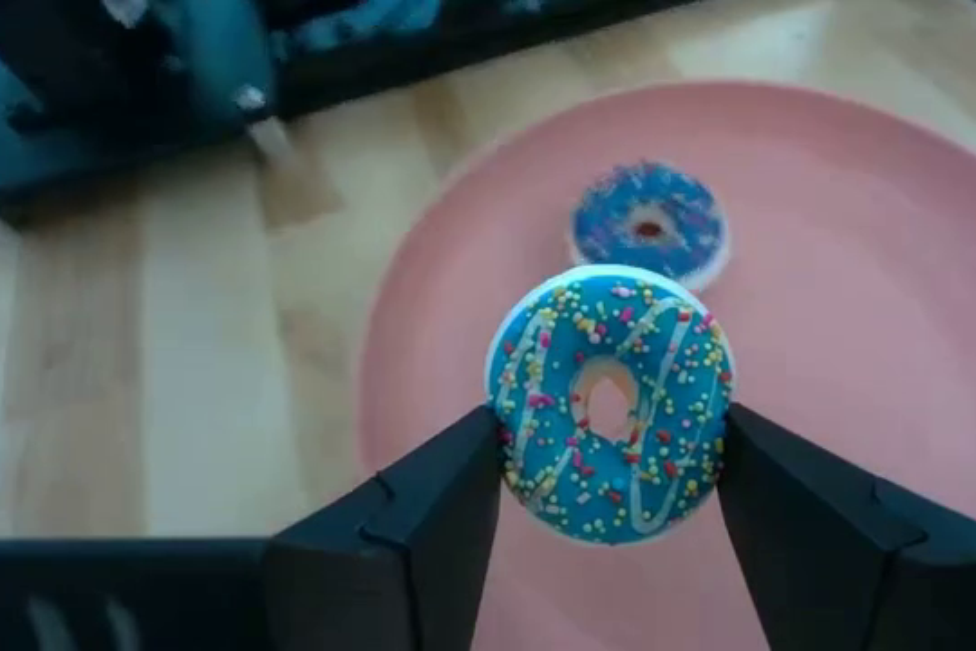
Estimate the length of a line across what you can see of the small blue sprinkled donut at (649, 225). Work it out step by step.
Real span ≈ 4.4 cm
Opposite edges: (581, 204), (729, 239)
Apparent span = √((729 - 581)² + (239 - 204)²) = 152 px
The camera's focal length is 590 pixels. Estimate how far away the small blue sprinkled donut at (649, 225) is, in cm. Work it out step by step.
Distance = focal length · real span / apparent span = 590 · 4.4 / 152 = 17.1 cm
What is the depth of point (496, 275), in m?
0.17
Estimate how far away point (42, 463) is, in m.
0.17
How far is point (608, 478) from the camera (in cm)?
9.7
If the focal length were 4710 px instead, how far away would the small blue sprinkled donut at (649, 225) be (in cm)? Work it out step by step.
Distance = focal length · real span / apparent span = 4710 · 4.4 / 152 = 136.3 cm
